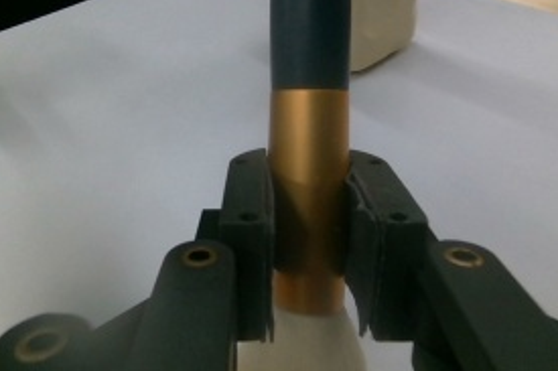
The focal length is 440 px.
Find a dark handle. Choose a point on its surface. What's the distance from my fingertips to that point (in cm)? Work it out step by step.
Where the fingertips would meet: pixel (300, 185), depth: about 11.2 cm
Dark handle: pixel (309, 3), depth: about 7.5 cm
Forward = object depth - fingertip depth = 7.5 - 11.2 = -3.7 cm
Right of the fingertips: about -0.1 cm
Down from the fingertips: about -3.3 cm
Total distance = sqrt(forward^2 + right^2 + down^2) = sqrt((-3.7)^2 + (-0.1)^2 + (-3.3)^2) = 5.0 cm
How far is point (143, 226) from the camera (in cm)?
25.2
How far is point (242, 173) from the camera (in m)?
0.082
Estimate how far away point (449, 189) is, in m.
0.240
